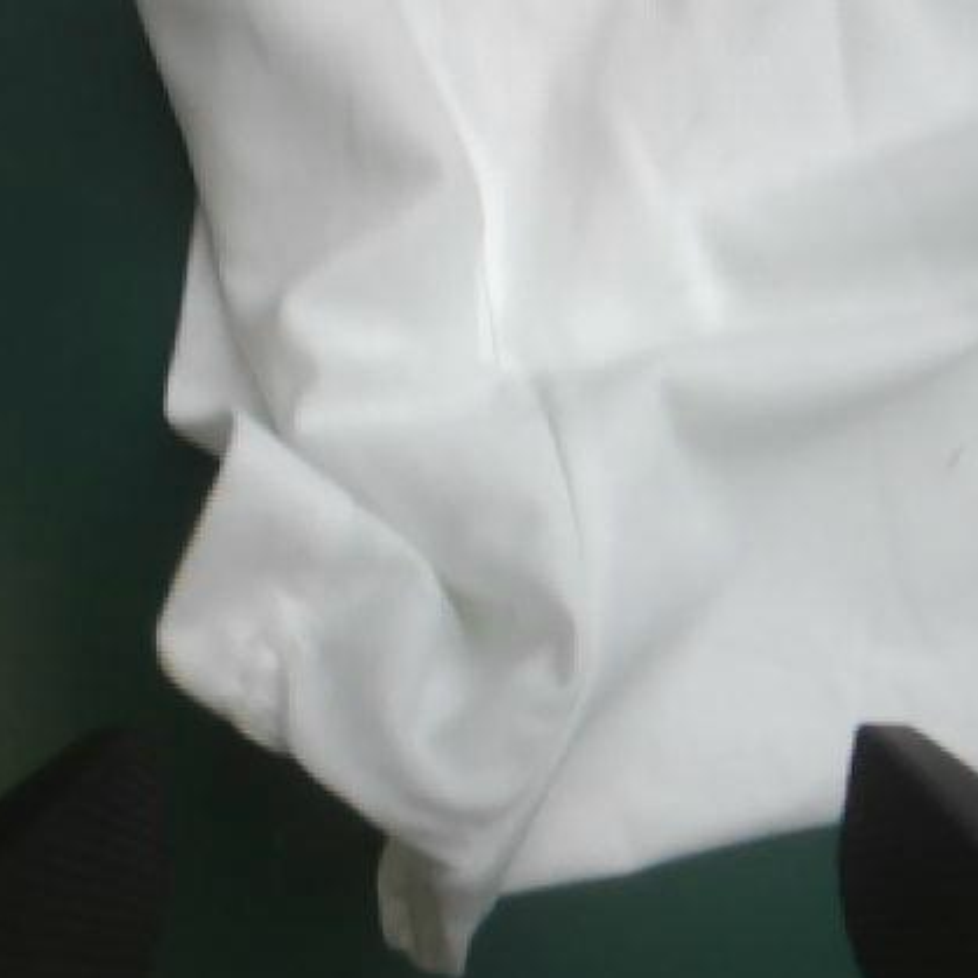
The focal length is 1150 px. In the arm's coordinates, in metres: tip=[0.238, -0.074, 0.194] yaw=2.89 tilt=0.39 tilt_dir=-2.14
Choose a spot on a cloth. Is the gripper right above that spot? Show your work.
Cloth: pixel (701, 386)
Where the gripper would land: (456, 694)
Error right in the image: about 0.051 m
Error up in the image: about 0.053 m
Image right, in the arm's axes = (cos(yaw), sin(yaw)) = (cos(2.89), sin(2.89)) = (-0.969, 0.249)
Image up, in the arm's axes = (-sin(yaw), cos(yaw)) = (-0.249, -0.969)
Move = error right * image right + error up * image up = 0.051 * (-0.969, 0.249) + 0.053 * (-0.249, -0.969) = (-0.063, -0.039) m
New position = tip + move = (0.238, -0.074) + (-0.063, -0.039) = (0.175, -0.113) m
Length of the move = sqrt((-0.063)^2 + (-0.039)^2) = 0.074 m
Lined up (within 0.02 m)? 0.074 >= 0.02, so no
